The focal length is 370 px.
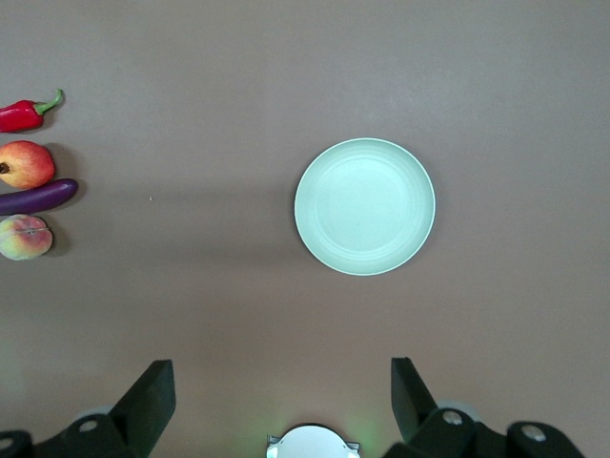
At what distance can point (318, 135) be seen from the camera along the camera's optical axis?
593 millimetres

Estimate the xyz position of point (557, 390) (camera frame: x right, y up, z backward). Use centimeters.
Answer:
(45.7, -29.3, -66.8)

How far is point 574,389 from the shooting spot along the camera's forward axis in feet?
2.182

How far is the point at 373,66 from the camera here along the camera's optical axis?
1.845ft

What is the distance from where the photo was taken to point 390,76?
0.564 m

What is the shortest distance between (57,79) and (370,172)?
0.536 meters

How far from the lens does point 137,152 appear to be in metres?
0.622

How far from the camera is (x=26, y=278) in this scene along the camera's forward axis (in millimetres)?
696

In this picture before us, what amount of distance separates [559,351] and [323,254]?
45.6 centimetres

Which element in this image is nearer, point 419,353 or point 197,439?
point 419,353

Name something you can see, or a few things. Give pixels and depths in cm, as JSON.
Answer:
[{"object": "green plate", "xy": [364, 206], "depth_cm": 60.8}]

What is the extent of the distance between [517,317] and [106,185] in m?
0.754

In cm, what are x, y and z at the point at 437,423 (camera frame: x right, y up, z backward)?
(3.6, -5.4, -10.2)

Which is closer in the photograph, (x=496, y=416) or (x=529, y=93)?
(x=529, y=93)

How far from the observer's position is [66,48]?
1.936 ft

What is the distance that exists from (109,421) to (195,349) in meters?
0.641

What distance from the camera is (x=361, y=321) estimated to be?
26.14 inches

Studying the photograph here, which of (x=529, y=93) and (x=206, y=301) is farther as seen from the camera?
(x=206, y=301)
